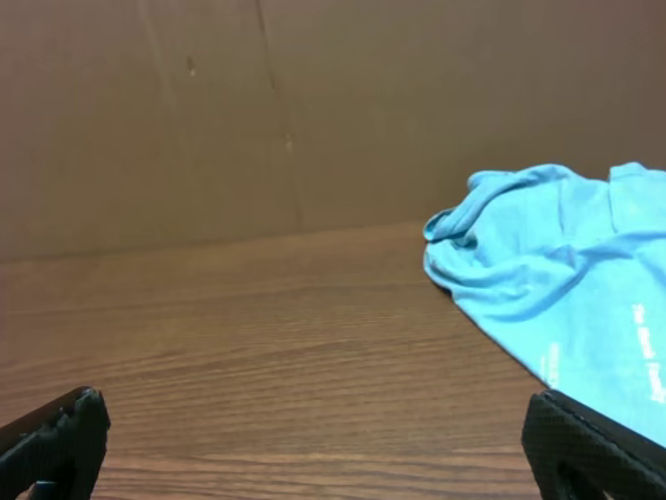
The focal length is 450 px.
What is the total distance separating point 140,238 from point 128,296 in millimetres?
151

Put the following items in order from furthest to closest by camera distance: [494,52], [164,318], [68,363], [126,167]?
[126,167] → [494,52] → [164,318] → [68,363]

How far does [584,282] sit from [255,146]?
0.413 metres

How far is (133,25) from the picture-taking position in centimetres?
53.4

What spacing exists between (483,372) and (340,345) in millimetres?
122

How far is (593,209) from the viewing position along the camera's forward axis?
429 mm

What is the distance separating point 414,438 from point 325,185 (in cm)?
38.1

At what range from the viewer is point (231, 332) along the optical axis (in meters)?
0.448

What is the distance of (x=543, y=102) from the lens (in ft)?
1.798

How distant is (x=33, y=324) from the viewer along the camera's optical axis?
51.7cm

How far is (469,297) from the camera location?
430mm

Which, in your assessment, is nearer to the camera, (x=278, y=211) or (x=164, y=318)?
(x=164, y=318)

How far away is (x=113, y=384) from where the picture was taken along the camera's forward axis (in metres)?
0.400

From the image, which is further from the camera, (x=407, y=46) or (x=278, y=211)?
(x=278, y=211)

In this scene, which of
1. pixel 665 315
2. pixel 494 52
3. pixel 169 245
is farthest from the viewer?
pixel 169 245

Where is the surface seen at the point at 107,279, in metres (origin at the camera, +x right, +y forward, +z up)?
(-0.307, 0.600, -0.041)

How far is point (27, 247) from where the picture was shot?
2.278 feet

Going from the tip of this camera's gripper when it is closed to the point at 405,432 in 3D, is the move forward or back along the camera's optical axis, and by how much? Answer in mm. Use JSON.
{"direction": "forward", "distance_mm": 218}

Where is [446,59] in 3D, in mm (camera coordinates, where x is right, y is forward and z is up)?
(133, 533, 225)

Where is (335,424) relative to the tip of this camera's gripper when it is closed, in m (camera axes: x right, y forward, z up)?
(0.005, 0.232, -0.092)

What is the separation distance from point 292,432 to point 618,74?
0.534 metres

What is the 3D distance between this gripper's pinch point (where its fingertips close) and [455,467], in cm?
23.0

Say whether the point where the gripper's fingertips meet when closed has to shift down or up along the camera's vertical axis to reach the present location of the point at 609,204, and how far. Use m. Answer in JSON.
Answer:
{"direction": "up", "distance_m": 0.076}

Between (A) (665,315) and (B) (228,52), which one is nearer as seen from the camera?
(A) (665,315)

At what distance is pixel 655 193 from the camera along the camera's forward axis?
418mm

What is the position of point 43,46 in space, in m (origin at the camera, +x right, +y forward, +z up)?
(-0.367, 0.551, 0.258)

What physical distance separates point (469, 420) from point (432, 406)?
0.028 meters
